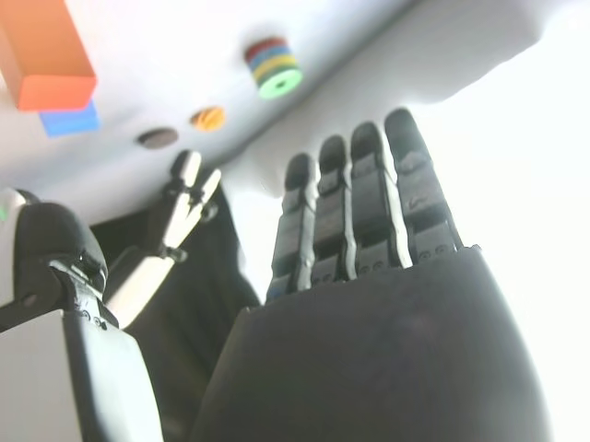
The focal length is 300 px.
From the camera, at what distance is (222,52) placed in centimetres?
26.5

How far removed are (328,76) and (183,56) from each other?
22.0 centimetres

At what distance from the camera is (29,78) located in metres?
0.121

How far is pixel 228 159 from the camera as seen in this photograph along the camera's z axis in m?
0.597

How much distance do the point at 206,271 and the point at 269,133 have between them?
49.4 centimetres

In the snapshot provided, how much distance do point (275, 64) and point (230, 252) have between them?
2.174 ft

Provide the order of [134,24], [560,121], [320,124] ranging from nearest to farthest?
[134,24] < [560,121] < [320,124]

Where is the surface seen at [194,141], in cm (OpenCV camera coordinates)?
(-17.3, -13.4, 43.4)

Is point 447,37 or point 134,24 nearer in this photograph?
point 134,24

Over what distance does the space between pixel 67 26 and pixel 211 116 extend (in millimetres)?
235

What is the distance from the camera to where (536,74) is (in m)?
0.275

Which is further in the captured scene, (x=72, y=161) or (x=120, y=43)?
(x=72, y=161)

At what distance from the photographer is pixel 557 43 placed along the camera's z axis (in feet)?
0.836

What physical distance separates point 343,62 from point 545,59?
8.63 inches

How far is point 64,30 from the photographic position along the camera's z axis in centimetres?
13.4

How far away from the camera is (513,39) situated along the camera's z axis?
27.4cm

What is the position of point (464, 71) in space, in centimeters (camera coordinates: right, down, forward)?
(15.2, -16.7, 30.8)

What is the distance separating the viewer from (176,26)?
0.696 feet

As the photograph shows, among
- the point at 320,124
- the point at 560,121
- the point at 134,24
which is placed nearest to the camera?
the point at 134,24

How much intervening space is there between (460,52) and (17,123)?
403mm

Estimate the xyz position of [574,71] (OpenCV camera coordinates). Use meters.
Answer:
(0.223, -0.141, 0.254)

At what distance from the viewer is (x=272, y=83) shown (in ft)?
0.947

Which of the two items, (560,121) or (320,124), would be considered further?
(320,124)
